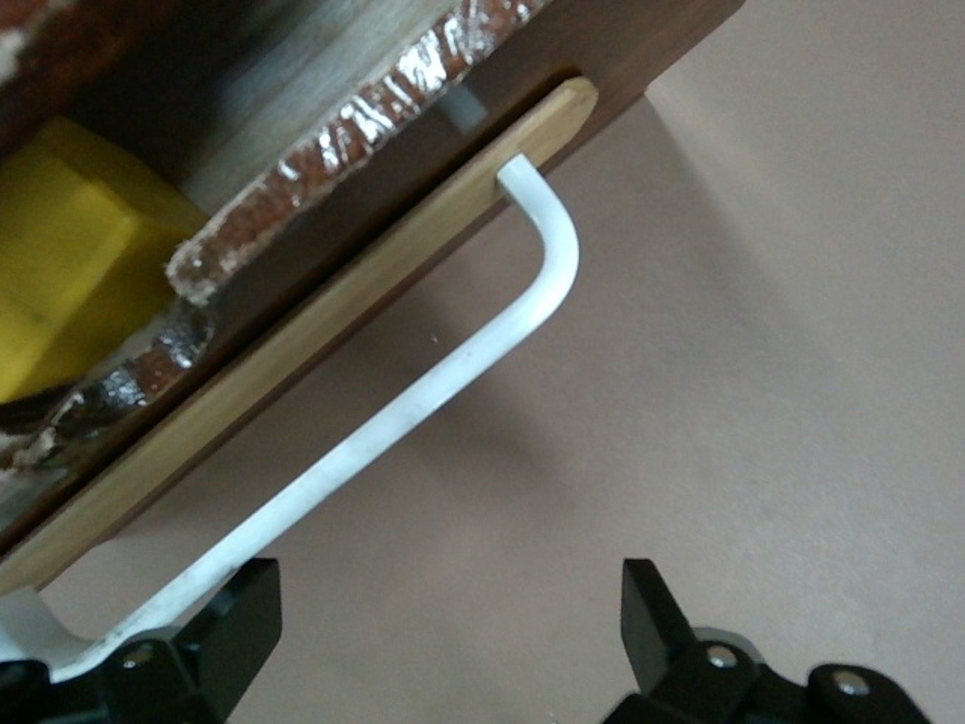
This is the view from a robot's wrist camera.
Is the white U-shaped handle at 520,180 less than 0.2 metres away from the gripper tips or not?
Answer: yes
